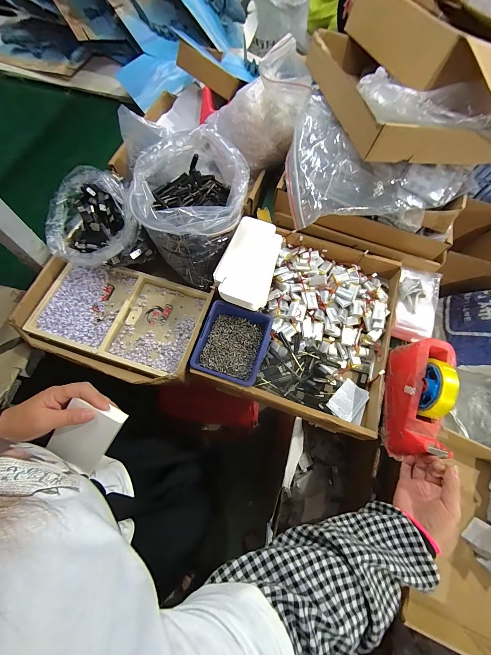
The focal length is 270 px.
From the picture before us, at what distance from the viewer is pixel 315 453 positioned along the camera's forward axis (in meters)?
1.081

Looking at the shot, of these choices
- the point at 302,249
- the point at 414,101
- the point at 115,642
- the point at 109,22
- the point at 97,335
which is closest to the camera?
the point at 115,642

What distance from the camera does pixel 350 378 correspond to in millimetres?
539

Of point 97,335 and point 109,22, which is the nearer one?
point 97,335

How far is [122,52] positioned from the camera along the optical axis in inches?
36.88

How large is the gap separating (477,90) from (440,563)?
0.883m

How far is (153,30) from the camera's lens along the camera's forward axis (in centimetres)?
84.9

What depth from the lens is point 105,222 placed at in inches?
23.70

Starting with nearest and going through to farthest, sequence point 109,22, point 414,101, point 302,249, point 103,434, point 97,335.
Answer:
point 103,434 < point 414,101 < point 97,335 < point 302,249 < point 109,22

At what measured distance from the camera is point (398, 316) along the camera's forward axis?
1.807 ft

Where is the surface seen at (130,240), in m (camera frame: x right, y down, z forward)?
(-0.241, -0.181, 0.558)

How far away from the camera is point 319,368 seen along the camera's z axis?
528 mm

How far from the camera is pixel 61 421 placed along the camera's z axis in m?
0.332

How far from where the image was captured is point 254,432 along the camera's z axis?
1.192 meters

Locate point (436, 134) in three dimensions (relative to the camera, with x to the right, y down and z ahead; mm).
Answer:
(312, -315, 435)

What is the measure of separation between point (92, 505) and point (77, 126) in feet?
3.738

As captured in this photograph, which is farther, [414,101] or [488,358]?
[488,358]

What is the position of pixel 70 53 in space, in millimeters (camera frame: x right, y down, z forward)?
(-598, -937, 915)

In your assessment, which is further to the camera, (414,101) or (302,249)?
(302,249)

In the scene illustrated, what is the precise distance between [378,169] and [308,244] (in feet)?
0.612

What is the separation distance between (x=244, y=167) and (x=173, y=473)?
579 millimetres

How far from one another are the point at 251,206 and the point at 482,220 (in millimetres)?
1165

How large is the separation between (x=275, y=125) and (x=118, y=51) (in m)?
0.804
